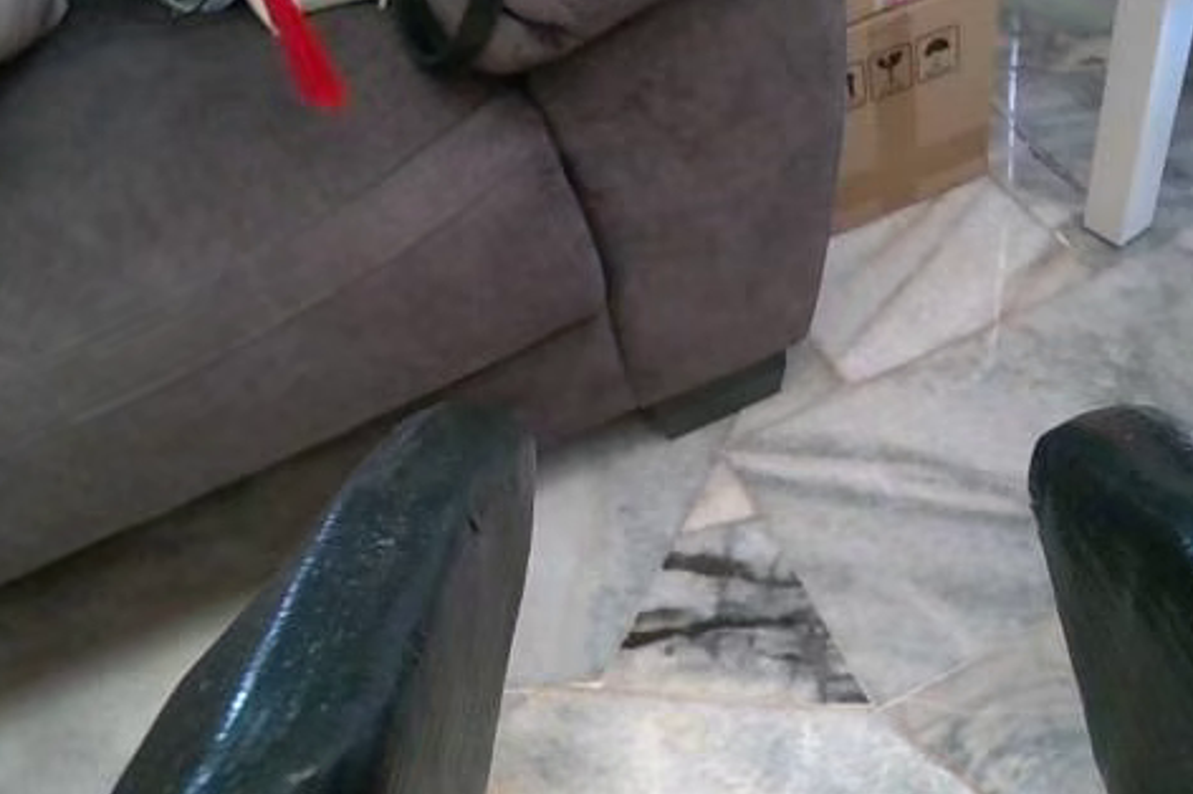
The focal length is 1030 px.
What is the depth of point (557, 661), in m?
0.81
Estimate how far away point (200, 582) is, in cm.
78.7
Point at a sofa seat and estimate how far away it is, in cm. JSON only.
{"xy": [168, 269], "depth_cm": 58.9}
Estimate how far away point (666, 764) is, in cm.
74.4
